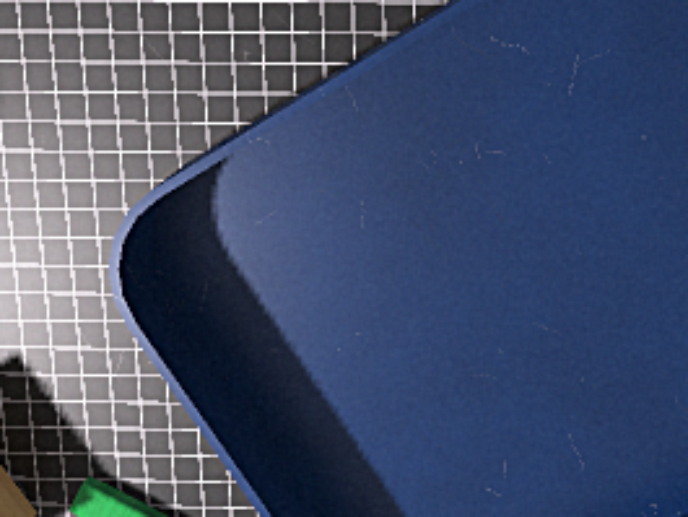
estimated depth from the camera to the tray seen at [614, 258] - 17.2 inches
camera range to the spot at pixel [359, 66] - 15.7 inches
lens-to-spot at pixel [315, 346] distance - 18.1 inches
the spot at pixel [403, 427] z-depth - 18.2 inches
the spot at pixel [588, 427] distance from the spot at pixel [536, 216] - 2.8 inches
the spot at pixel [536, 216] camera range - 17.2 inches
